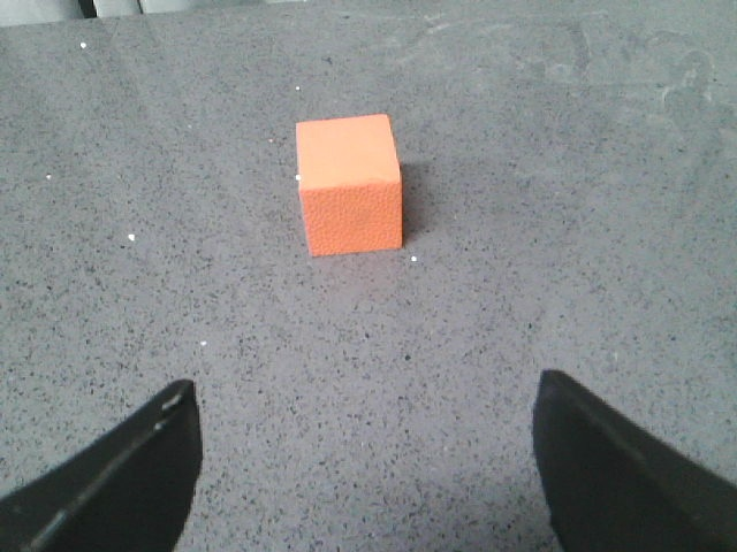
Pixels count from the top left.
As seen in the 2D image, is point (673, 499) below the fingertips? Yes.
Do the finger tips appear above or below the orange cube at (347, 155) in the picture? The finger tips appear below the orange cube at (347, 155) in the picture.
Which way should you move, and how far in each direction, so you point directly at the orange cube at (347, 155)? Correction is 1.5 centimeters left and 1.2 centimeters up.
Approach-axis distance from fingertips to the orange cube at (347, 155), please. 23.9 centimeters along the approach axis.
